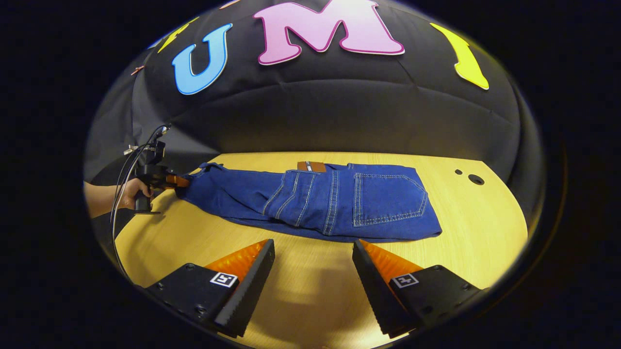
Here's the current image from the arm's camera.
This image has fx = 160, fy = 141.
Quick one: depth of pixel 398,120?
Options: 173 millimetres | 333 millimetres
333 millimetres
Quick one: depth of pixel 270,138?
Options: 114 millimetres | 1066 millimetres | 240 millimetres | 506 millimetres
506 millimetres
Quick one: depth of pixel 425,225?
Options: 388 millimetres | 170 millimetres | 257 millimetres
170 millimetres
